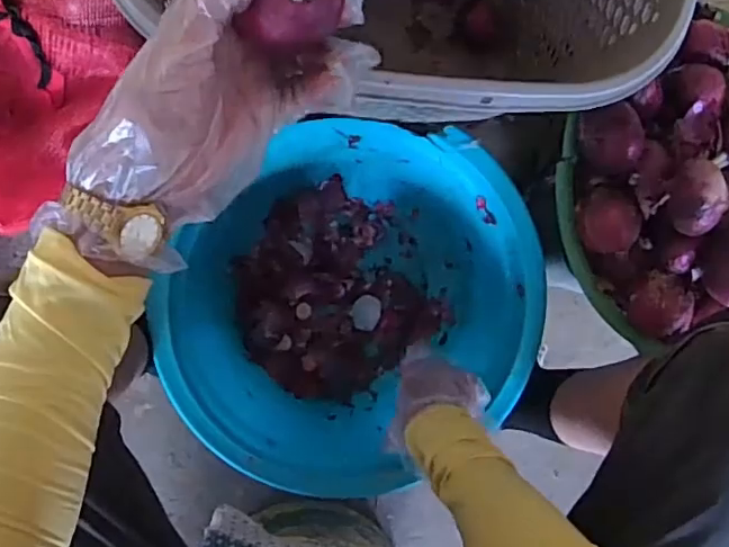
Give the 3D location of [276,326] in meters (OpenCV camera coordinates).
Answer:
(-0.100, 0.061, 0.800)

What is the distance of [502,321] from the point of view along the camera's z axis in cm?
75.0

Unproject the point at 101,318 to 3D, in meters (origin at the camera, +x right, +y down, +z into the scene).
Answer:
(-0.117, 0.022, 0.297)

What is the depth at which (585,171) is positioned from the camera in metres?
0.570

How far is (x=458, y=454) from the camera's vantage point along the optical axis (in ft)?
1.705

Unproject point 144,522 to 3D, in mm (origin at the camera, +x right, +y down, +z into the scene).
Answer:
(-123, 151, 379)

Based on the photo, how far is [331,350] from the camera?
824 millimetres

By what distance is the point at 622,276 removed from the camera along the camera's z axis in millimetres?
602

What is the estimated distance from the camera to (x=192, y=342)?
2.320 ft

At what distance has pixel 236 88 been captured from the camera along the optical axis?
12.86 inches

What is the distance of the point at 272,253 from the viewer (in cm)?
83.8

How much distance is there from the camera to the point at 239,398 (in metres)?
0.733
